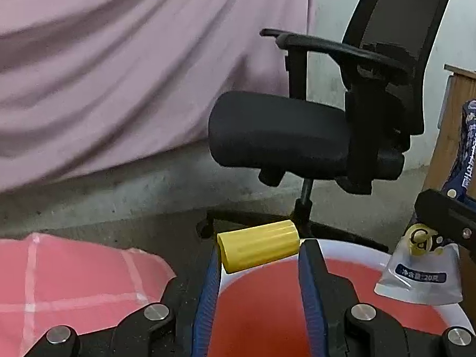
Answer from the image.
For the yellow cap located at (243, 249), the width is 0.5in.
The pink sheet located at (15, 37) and the yellow cap located at (243, 249) are 36.9in apart.
The estimated length of the yellow cap located at (243, 249) is 1.1in.
The camera is separated from the yellow cap located at (243, 249) by 4.4in.
The distance from the camera to the pink sheet located at (15, 37) is 26.1in.
